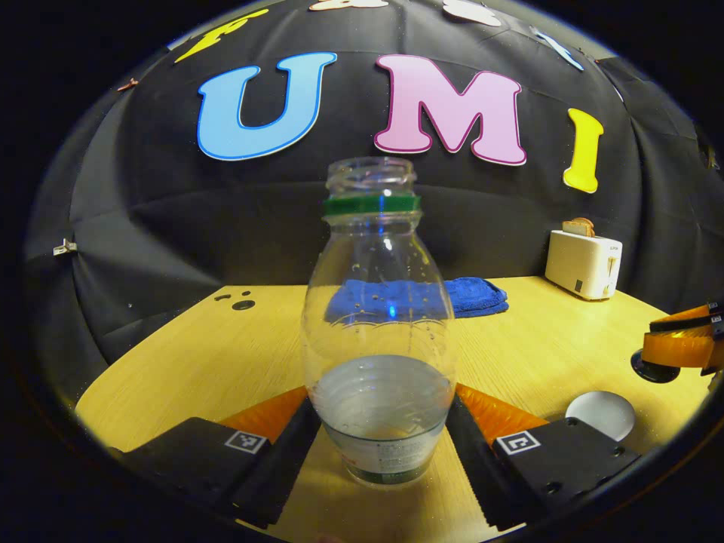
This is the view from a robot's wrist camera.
Estimate the camera's range to the tabletop at pixel (211, 362). Use meters. -> 0.232 m
Estimate the camera's range to the spot at (534, 276). Use meters. -> 0.446 m
Estimate the camera's range to the spot at (284, 401). Use meters. -> 0.117 m
Estimate the camera's range to the spot at (243, 246). Use meters. -> 0.415 m
Estimate the camera's range to the spot at (466, 145). Use meters. -> 0.325 m
Estimate the camera's range to the spot at (402, 400). Use meters. -> 0.086 m
Which one is farther, camera-wise: the spot at (457, 238) or the spot at (513, 378)? -> The spot at (457, 238)
Please estimate how far the tabletop at pixel (211, 362) lies from the spot at (457, 238). Use meters. -> 0.443 m
